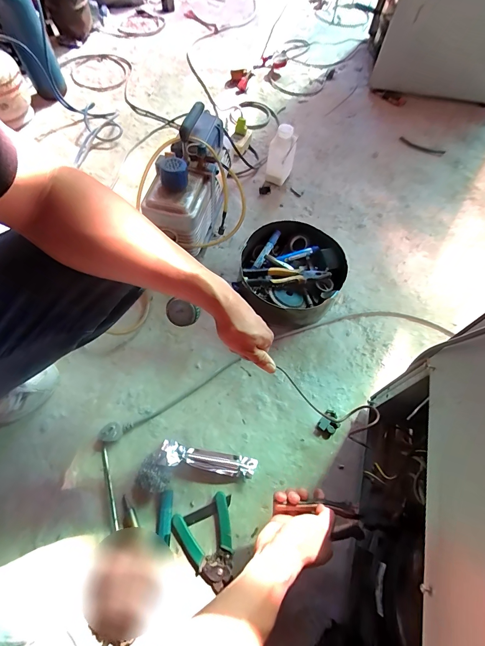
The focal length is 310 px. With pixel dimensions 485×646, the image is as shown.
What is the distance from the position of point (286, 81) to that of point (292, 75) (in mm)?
81

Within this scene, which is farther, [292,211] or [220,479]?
[292,211]

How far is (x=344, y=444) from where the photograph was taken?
0.60 m

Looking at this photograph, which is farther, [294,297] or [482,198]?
[482,198]

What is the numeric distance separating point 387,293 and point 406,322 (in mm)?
90

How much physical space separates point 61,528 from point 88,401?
0.699 ft

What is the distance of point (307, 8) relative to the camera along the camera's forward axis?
5.014 feet

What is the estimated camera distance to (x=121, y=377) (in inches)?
25.62

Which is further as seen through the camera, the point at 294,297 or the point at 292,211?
the point at 292,211

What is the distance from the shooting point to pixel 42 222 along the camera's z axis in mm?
318

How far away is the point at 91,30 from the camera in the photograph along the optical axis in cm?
132.6

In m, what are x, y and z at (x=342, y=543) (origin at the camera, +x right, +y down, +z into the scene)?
(0.167, 0.370, 0.523)

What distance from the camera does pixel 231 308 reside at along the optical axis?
41.0 centimetres

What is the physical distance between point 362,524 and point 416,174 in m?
1.03

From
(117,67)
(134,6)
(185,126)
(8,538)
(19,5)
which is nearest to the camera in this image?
(8,538)

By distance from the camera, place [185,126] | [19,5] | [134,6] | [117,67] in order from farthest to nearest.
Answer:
[134,6] > [117,67] > [19,5] > [185,126]

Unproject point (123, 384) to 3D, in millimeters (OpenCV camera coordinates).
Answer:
(-246, 126, 644)

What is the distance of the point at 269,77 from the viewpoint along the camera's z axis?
1.26m

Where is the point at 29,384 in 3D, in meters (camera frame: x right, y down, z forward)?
(-0.400, 0.116, 0.587)

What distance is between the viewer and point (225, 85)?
1.22m

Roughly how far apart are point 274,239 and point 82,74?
1.08 meters

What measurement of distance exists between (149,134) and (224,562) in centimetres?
117.4

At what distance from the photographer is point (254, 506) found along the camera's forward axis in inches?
21.54
